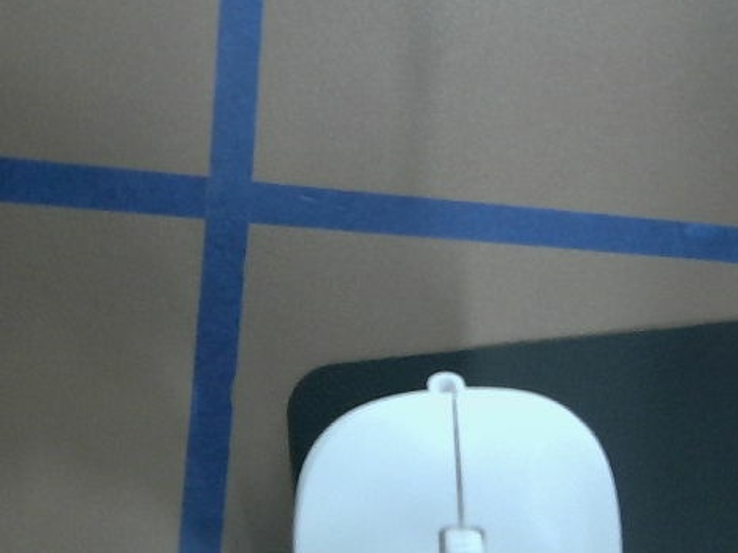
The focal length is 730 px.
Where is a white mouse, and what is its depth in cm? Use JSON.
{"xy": [456, 506], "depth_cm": 12.1}
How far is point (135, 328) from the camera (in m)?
0.172
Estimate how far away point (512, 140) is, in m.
0.190
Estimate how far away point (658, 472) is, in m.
0.203
